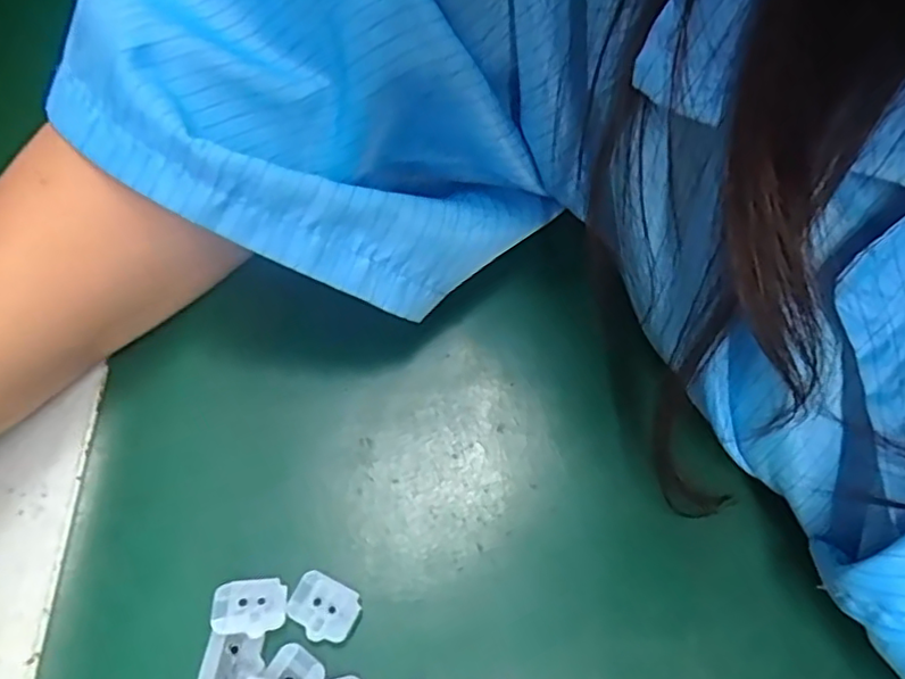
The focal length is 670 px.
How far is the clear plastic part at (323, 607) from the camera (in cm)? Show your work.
Edge pixels: (291, 594), (353, 627)
Actual size ≈ 2.1 cm
Size in pixels = √((353 - 291)² + (627 - 594)²) = 70 px
Depth = focal length · actual size / size in pixels = 670 · 2.1 / 70 = 20.1 cm
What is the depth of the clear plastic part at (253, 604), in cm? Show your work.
Edge pixels: (211, 608), (285, 608)
Actual size ≈ 2.2 cm
Size in pixels = 285 - 211 = 74 px
Depth = focal length · actual size / size in pixels = 670 · 2.2 / 74 = 19.9 cm
